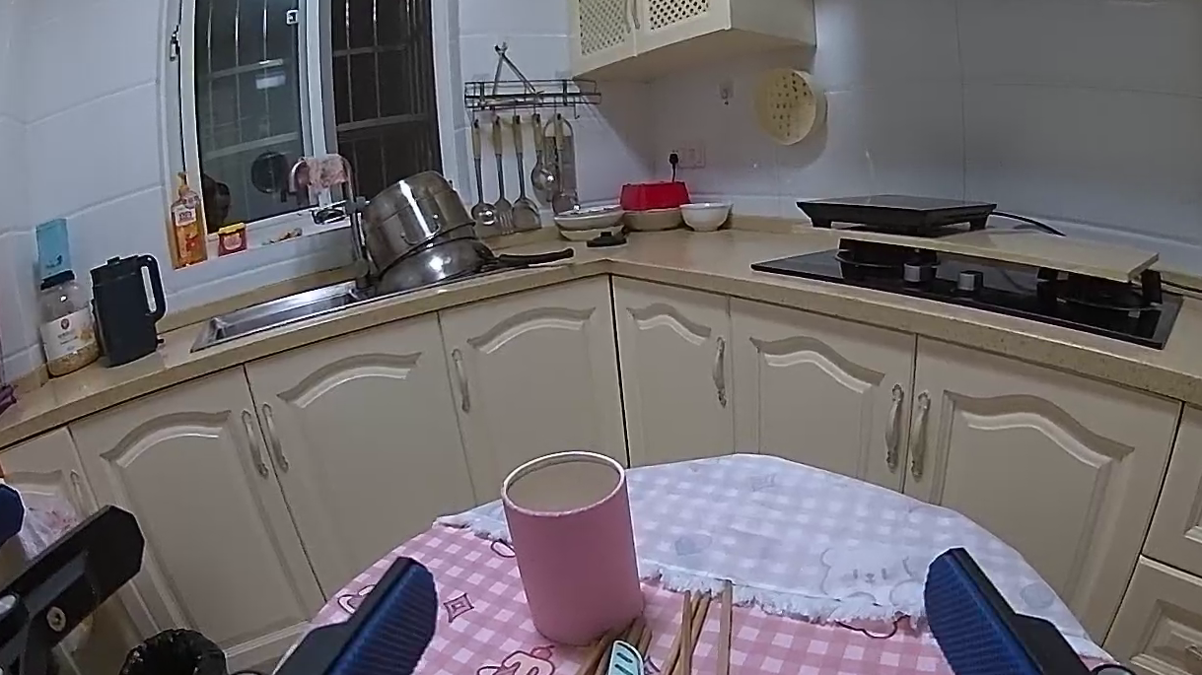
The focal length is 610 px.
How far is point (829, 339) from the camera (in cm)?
98.0
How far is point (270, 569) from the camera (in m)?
1.051
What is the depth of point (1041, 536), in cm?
74.7
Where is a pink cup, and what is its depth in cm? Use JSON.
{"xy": [554, 524], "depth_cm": 34.8}
